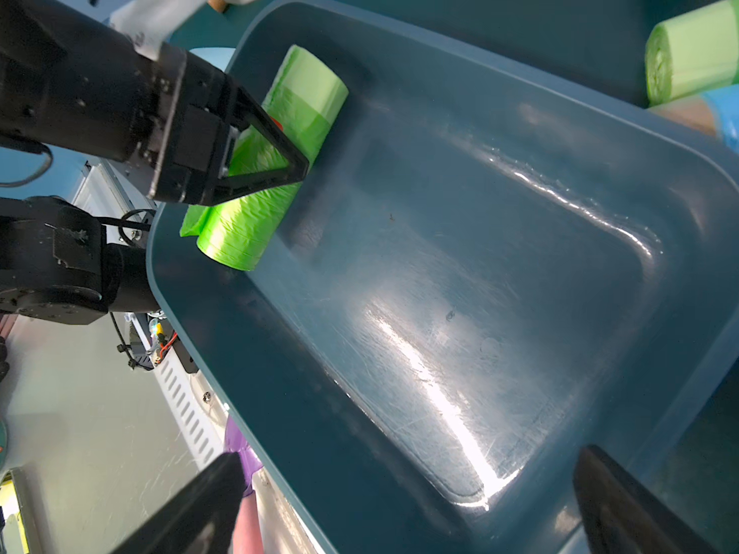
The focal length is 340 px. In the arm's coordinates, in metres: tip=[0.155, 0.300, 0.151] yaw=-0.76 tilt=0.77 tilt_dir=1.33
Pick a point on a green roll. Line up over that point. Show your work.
Green roll: at (235, 227)
Spot straight below the gripper: (495, 409)
Offset right in the picture ≈ -0.153 m
Offset up in the picture ≈ 0.112 m
Picture right, in the arm's axes = (cos(yaw), sin(yaw)) = (cos(-0.76), sin(-0.76)) = (0.725, -0.689)
Picture up, in the arm's axes = (-sin(yaw), cos(yaw)) = (0.689, 0.725)
Move = offset right × picture right + offset up × picture up = -0.153 × (0.725, -0.689) + 0.112 × (0.689, 0.725) = (-0.034, 0.187) m
Goal = tip + move = (0.155, 0.300) + (-0.034, 0.187) = (0.121, 0.487) m
Distance to move = √((-0.034)² + 0.187²) = 0.190 m
Already lined up (within 0.02 m)? 0.190 ≥ 0.02, so no
